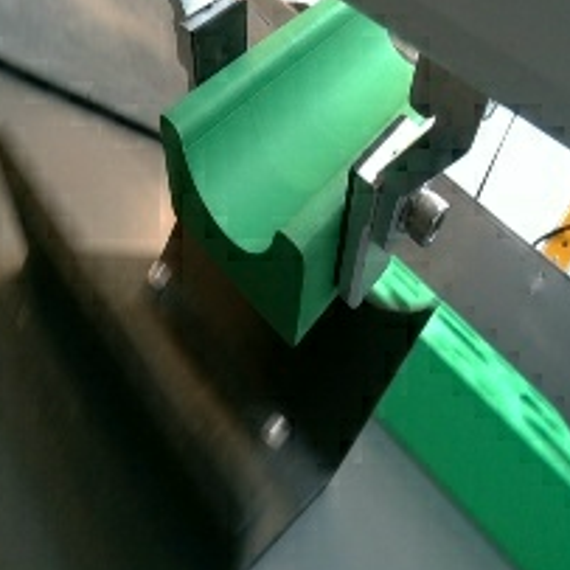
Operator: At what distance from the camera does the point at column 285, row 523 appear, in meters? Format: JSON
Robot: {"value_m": 0.145}
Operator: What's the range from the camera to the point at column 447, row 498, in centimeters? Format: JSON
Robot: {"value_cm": 26.2}
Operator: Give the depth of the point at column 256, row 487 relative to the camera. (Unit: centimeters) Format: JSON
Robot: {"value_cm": 14.8}
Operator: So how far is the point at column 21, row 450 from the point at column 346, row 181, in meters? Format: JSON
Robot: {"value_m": 0.100}
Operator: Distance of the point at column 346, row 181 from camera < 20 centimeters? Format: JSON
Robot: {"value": true}
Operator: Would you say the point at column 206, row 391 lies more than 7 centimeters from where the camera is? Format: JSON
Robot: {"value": true}
